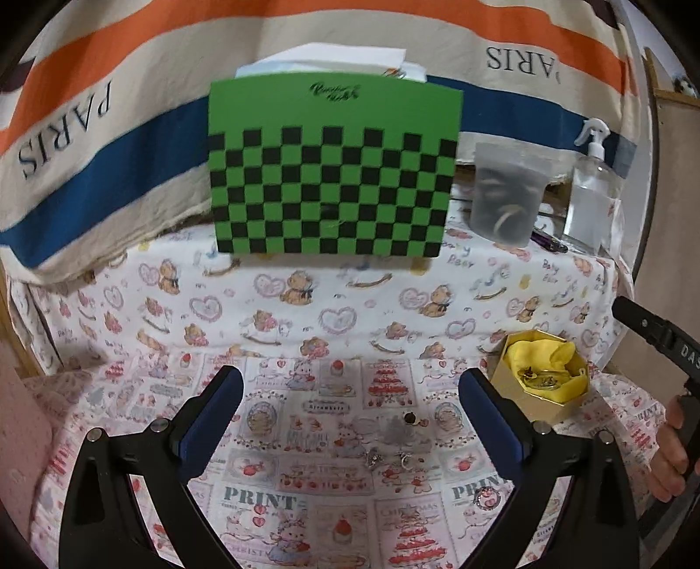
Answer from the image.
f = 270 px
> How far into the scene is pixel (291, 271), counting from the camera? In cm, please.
22.4 centimetres or so.
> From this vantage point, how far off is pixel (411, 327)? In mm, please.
It's about 266 millimetres away.
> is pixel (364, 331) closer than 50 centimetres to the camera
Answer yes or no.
yes
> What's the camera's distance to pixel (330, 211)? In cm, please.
Around 17.9 centimetres.
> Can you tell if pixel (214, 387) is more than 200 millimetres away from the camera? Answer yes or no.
no
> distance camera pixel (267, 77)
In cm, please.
Roughly 12.4 centimetres from the viewpoint.
